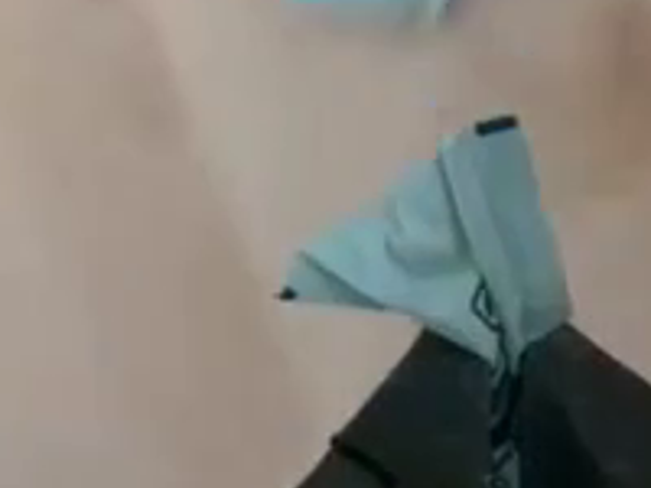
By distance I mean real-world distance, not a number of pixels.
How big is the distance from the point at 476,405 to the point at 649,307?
9.3 cm

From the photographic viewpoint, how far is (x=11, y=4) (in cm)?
19.7

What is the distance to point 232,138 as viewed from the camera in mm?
186

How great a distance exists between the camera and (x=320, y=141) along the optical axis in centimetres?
18.1

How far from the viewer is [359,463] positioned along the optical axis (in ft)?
0.240

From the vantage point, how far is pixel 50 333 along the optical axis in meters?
0.202

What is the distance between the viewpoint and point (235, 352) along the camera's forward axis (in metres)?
0.191

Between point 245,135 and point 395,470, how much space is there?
12.0 cm

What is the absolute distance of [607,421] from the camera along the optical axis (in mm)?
79

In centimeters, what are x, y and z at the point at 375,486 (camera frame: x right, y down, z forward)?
(0.3, 1.6, 7.0)

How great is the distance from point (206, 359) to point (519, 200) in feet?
0.326

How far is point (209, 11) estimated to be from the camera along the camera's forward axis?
185 millimetres

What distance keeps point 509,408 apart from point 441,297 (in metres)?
0.015

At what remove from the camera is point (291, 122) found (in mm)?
183

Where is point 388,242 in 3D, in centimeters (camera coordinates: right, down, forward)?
(0.7, 0.0, 10.7)

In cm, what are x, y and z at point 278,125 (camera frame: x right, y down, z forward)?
(-0.8, -2.1, 18.3)

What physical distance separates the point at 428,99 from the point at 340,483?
11.3cm
